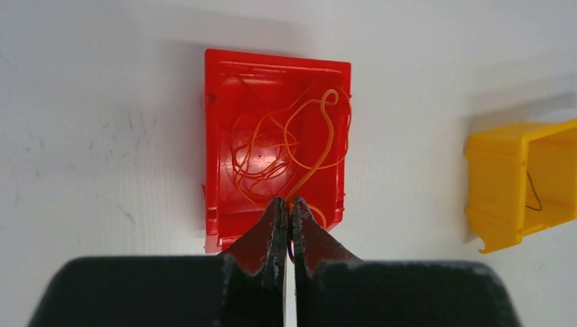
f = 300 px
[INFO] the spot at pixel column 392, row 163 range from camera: 382 mm
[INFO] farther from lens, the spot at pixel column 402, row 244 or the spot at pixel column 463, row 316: The spot at pixel column 402, row 244
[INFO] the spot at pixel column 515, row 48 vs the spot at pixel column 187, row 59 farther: The spot at pixel column 515, row 48
